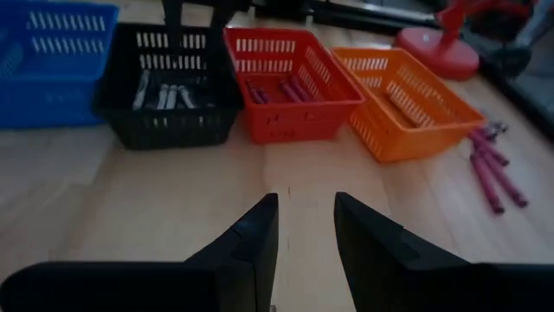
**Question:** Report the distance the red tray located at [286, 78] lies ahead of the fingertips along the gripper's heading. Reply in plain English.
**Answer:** About 28.0 centimeters along the axis.

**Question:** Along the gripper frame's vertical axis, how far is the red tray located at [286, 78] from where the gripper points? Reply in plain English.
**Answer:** Go 2.5 centimeters up.

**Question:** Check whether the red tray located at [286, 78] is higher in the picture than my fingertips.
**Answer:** Yes.

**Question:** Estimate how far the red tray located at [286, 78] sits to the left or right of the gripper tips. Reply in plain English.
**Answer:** My estimate is 0.4 centimeters left.

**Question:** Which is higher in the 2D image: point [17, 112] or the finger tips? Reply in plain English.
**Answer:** Point [17, 112] is higher in the 2D image.

